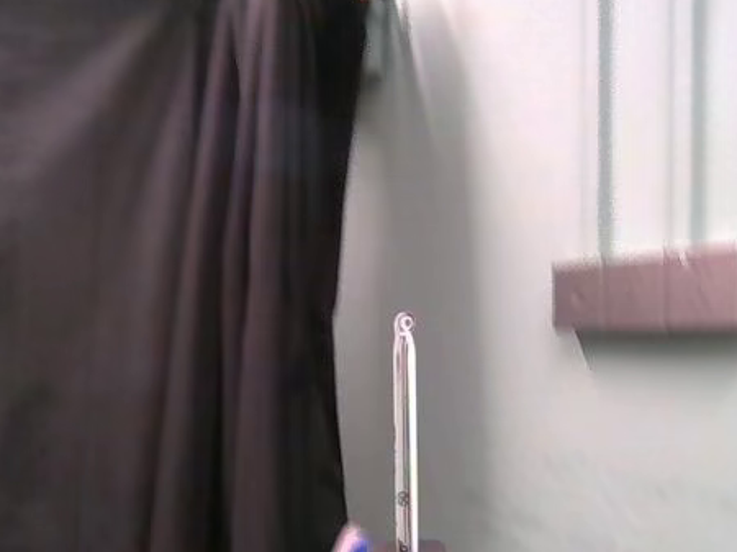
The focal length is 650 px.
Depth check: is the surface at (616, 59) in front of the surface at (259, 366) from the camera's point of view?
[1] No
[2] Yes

2

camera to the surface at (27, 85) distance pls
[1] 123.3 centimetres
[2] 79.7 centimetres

1

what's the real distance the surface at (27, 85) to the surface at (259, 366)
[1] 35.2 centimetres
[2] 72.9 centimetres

2

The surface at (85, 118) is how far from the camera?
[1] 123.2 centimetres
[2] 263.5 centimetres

1

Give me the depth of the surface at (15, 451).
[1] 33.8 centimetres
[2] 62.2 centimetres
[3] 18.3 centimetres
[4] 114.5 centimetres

4

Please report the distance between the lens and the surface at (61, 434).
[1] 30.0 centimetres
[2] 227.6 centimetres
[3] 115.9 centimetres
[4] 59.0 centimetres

3

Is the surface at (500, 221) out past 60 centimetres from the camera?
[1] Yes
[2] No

1

